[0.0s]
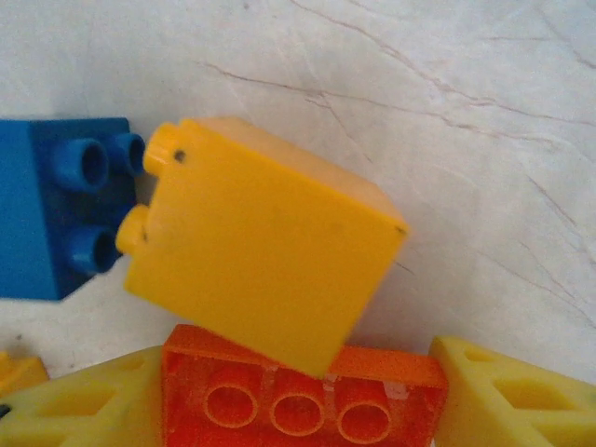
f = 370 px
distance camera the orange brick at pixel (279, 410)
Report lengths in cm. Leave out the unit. 8.2
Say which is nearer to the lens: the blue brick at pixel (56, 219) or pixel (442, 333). blue brick at pixel (56, 219)
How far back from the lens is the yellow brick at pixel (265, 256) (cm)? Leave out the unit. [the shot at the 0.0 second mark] 6.0
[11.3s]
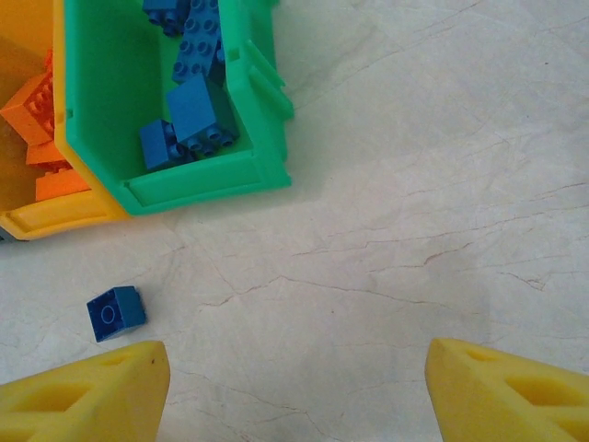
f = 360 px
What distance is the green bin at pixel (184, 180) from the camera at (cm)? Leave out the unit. 22.4
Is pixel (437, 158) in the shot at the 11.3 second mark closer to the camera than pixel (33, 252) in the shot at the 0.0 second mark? nope
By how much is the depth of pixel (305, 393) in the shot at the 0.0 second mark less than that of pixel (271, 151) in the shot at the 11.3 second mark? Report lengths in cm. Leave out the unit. 12.1
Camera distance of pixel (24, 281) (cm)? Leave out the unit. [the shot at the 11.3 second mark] 34.0
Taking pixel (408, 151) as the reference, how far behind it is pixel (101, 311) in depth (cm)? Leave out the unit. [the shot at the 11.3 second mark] 5.9
